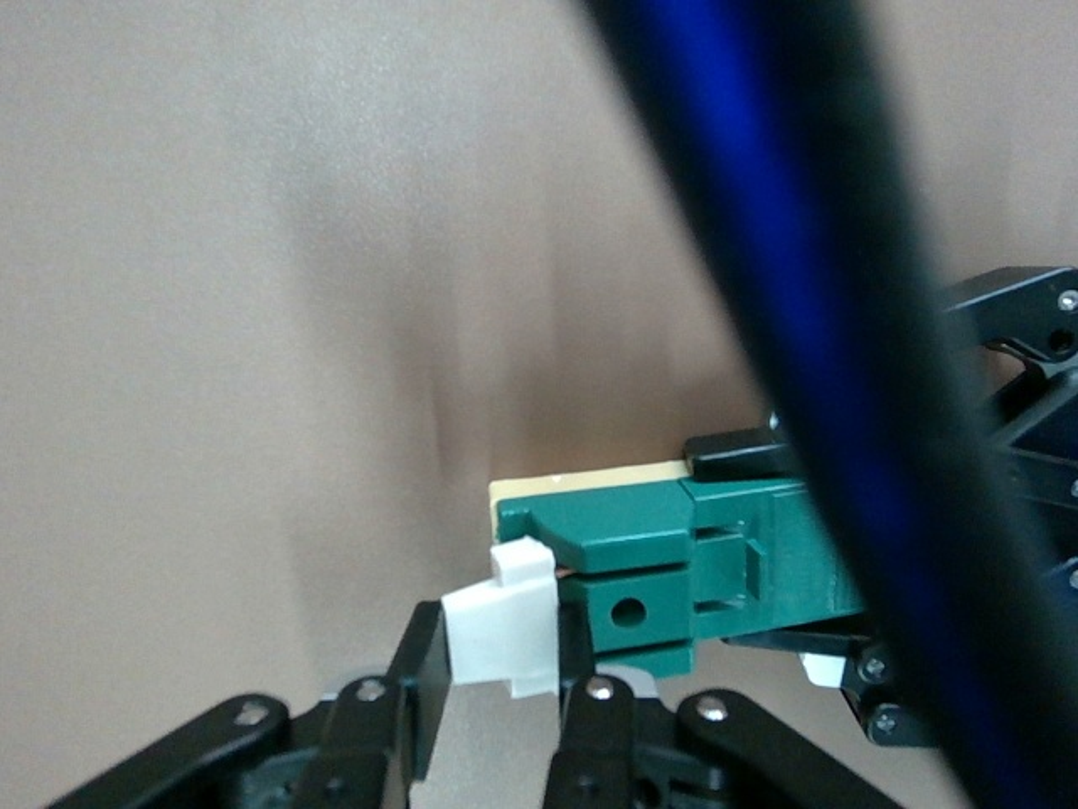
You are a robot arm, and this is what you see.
* **estimated width of the small white block at (499, 619):** 0.026 m
* **lens-to-small white block at (499, 619) distance:** 0.153 m
